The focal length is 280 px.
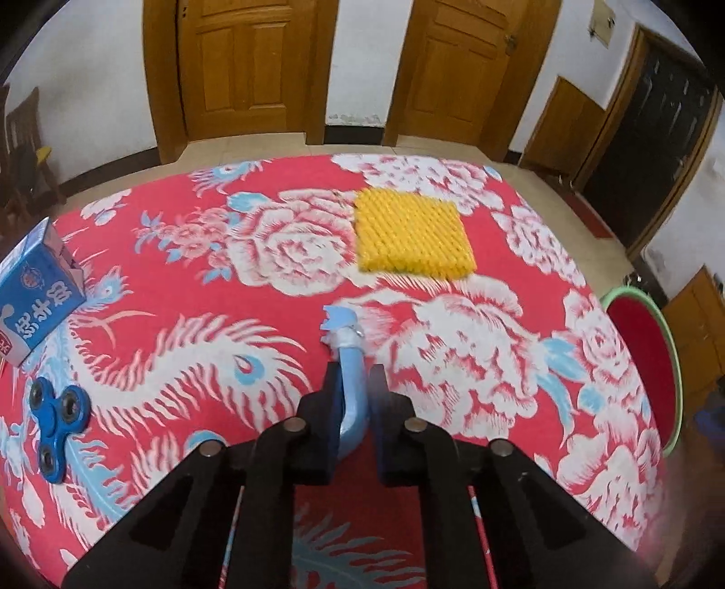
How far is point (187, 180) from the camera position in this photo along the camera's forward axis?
0.216 m

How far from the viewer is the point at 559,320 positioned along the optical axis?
0.574ft

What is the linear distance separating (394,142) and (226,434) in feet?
5.764

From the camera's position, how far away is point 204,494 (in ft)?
0.155

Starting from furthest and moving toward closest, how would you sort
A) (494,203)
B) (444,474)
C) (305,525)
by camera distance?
1. (494,203)
2. (305,525)
3. (444,474)

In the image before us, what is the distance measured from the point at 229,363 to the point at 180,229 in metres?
0.122

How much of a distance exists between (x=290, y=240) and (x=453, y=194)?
0.548ft

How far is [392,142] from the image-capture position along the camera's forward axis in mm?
1505

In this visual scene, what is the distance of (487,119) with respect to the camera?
1610 millimetres

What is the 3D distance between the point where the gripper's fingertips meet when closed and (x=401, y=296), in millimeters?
58

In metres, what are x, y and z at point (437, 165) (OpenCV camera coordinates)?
(0.089, -0.153, 0.283)

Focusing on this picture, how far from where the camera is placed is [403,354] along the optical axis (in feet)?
0.476

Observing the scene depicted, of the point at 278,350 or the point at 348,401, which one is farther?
the point at 278,350

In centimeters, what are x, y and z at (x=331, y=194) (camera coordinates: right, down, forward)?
(-2.3, -8.7, 21.9)

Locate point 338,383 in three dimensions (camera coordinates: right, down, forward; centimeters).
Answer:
(-0.8, 3.3, 10.7)

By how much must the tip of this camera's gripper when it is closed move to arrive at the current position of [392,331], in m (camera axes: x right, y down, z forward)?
(0.018, -0.017, 0.022)

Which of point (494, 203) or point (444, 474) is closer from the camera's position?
point (444, 474)

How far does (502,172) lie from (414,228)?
6.334 feet

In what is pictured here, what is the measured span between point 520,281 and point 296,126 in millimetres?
1719

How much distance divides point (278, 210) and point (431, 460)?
194mm

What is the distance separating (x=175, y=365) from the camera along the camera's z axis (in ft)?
0.399

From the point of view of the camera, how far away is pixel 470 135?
1.731m

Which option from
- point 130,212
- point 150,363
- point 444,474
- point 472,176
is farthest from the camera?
point 472,176

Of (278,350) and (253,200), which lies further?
(253,200)

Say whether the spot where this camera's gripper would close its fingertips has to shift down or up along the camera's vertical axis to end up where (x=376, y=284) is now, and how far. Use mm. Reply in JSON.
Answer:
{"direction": "up", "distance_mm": 44}

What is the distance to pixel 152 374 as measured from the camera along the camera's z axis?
0.380 ft

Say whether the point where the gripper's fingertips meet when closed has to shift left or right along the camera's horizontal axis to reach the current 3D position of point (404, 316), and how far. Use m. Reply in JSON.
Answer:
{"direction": "right", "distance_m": 0.027}
